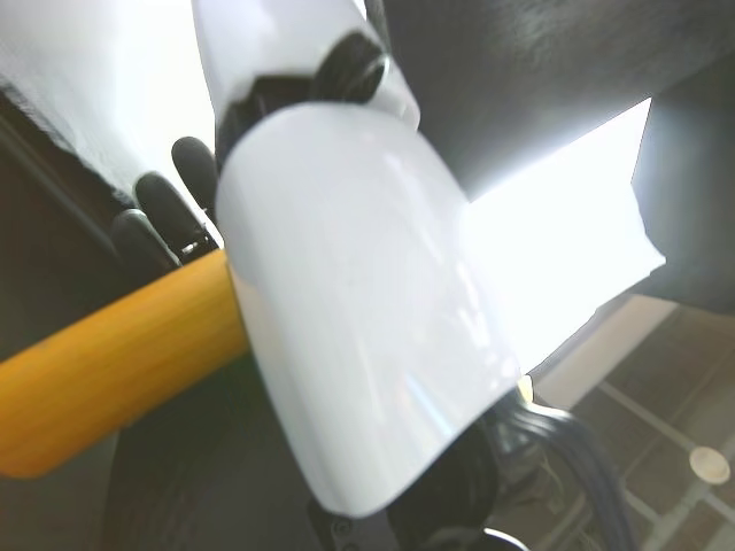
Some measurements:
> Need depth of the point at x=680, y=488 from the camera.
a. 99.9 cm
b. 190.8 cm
b. 190.8 cm
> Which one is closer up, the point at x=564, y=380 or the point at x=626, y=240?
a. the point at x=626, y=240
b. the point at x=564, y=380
a. the point at x=626, y=240
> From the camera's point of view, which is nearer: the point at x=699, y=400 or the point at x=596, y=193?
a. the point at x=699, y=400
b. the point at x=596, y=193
b. the point at x=596, y=193
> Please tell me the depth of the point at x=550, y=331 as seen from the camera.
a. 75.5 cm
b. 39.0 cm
a. 75.5 cm
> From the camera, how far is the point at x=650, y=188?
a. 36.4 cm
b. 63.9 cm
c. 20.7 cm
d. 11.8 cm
b. 63.9 cm
